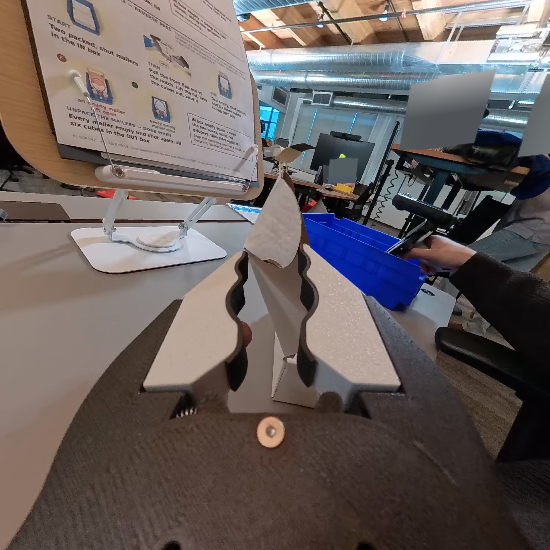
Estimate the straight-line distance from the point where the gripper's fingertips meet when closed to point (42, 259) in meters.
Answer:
0.35

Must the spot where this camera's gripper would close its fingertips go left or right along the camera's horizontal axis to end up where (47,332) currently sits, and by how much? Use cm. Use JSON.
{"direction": "left", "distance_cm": 21.5}

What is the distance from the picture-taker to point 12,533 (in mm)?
116

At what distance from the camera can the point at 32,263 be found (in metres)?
0.30

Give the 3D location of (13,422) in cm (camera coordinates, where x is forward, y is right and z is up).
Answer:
(15.4, -17.5, -9.9)

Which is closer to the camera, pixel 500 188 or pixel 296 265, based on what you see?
pixel 296 265

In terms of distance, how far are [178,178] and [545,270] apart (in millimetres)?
3691

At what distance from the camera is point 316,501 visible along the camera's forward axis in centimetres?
4.1

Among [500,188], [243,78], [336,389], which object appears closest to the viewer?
[336,389]

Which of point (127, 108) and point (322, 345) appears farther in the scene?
point (127, 108)

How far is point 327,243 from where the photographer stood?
0.50 metres

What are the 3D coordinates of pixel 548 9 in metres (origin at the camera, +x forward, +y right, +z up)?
(2.676, 3.178, 3.075)

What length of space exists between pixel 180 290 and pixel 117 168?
6.43 inches

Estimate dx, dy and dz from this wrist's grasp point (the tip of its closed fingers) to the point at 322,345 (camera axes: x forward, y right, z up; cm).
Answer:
(-7.8, 1.5, -3.7)

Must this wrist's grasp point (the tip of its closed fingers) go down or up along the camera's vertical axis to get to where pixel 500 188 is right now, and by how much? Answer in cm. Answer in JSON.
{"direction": "up", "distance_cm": 60.1}

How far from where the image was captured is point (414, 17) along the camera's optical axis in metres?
3.69

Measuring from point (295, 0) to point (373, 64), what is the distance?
2.19 meters

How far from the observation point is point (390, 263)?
427mm

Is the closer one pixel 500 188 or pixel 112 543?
pixel 112 543

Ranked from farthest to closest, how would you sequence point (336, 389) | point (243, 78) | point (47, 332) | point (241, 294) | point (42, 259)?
point (243, 78), point (42, 259), point (47, 332), point (241, 294), point (336, 389)

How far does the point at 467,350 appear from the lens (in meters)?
0.35

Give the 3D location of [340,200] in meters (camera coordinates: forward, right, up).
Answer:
(4.220, 1.197, 1.354)

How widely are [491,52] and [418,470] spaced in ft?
17.49

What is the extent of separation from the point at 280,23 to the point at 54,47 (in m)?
6.33

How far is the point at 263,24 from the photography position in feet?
15.14

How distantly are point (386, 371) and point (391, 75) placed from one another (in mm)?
6286

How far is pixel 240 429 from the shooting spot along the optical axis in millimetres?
51
